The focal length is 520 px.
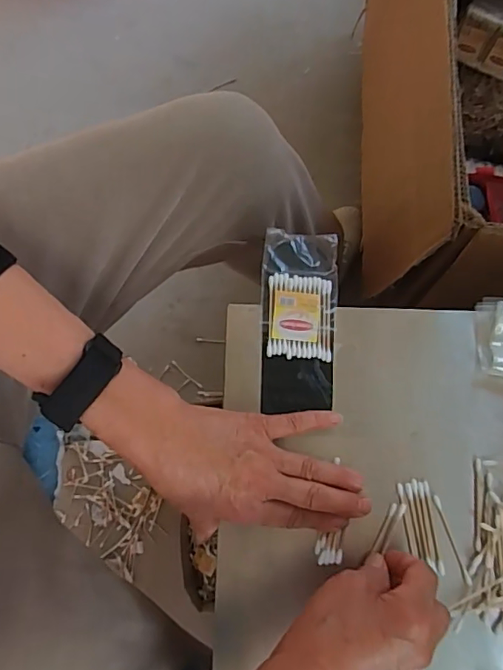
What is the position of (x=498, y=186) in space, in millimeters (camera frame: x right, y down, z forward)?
(348, -209, 722)

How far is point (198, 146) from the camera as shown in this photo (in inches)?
17.21

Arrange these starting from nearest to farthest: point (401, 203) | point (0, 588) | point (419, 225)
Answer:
point (0, 588), point (419, 225), point (401, 203)

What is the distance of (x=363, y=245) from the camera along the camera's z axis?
0.82 metres

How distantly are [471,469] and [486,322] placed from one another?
126 millimetres

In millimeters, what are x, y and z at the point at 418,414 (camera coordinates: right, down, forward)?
(142, 67, 437)

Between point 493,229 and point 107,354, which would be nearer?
point 107,354

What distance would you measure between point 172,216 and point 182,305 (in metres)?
0.50

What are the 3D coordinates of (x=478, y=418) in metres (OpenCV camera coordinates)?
(0.193, 0.070, 0.439)

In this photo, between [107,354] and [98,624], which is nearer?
[107,354]

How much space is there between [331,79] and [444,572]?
0.95 meters

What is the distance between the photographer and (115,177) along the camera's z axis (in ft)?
1.37

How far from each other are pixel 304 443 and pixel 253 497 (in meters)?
0.08

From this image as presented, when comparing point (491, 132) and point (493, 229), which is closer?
point (493, 229)

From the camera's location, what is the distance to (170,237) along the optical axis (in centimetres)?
45.4

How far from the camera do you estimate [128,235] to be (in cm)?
43.0

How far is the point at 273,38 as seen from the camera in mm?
1095

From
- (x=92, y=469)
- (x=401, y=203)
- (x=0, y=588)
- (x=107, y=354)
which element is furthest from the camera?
(x=92, y=469)

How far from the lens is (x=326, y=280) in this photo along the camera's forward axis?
1.493 feet

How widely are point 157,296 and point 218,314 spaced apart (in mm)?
118

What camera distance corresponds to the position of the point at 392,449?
0.43 meters

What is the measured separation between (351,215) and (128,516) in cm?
64.2

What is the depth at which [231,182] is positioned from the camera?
462 mm
